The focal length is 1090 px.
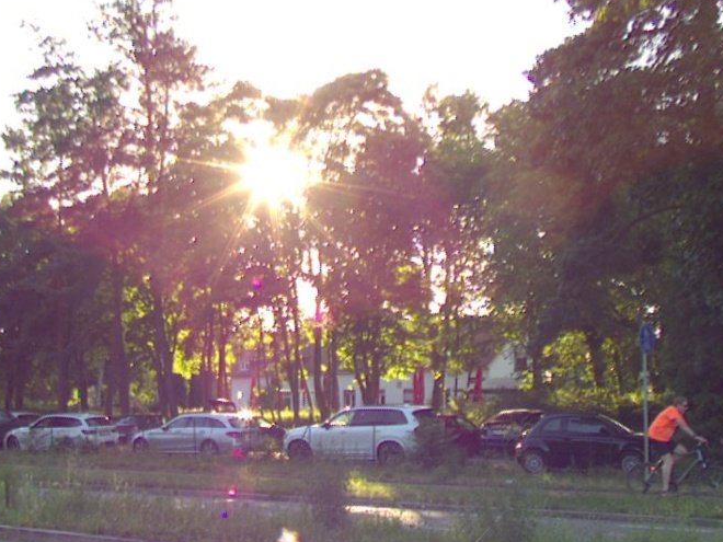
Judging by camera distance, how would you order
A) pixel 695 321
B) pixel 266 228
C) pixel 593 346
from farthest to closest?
1. pixel 266 228
2. pixel 593 346
3. pixel 695 321

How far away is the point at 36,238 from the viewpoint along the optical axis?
52245 millimetres

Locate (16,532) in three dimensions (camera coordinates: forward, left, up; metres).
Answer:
(11.00, 3.63, -2.67)

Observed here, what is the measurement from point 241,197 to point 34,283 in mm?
12669

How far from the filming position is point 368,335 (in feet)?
149

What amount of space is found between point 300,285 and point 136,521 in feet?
111

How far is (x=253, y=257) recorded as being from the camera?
44.7m

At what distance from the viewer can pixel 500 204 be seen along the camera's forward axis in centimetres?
4377

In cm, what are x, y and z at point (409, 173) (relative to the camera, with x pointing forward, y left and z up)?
(4601, -180, 381)

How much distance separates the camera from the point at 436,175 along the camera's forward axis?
148ft

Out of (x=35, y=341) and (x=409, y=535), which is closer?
(x=409, y=535)

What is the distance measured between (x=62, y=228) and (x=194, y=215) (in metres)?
14.7

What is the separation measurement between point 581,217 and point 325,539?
747 inches

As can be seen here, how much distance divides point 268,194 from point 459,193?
8.09 m

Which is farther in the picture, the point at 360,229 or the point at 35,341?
the point at 35,341

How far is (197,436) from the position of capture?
33.6 m

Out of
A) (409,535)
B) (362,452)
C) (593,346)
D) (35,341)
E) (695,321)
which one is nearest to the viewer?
(409,535)

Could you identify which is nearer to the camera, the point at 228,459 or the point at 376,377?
the point at 228,459

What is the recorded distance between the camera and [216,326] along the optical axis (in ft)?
162

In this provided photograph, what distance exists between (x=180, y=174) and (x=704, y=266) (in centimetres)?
2867

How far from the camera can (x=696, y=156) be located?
21.9 meters

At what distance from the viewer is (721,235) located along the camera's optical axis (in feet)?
74.1

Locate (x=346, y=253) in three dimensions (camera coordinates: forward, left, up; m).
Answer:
(43.44, 0.67, 0.63)
